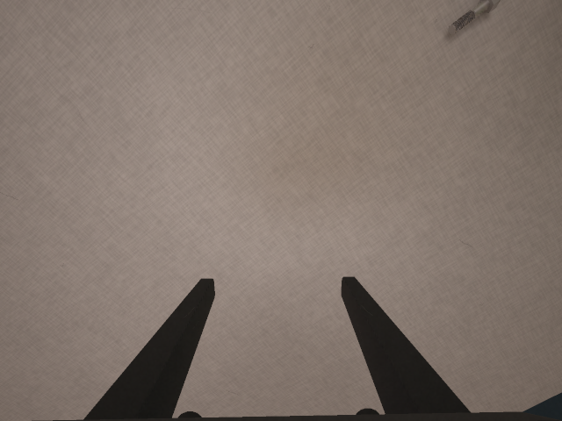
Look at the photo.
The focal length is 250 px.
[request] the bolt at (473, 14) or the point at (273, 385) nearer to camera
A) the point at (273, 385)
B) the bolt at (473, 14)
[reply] B
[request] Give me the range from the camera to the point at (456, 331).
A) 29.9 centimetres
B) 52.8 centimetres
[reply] A
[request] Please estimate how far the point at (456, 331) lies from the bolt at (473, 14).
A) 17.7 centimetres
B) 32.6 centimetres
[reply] B
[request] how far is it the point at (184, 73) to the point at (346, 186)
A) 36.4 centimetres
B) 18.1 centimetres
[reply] B
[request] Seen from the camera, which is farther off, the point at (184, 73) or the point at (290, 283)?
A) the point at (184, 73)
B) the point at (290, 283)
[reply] B
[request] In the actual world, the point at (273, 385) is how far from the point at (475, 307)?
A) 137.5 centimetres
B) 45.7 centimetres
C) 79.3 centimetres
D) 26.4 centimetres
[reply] D
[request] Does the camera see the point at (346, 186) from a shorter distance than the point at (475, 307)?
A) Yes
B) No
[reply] A
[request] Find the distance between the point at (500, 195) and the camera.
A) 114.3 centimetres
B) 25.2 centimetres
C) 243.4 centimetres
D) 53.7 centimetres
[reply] B
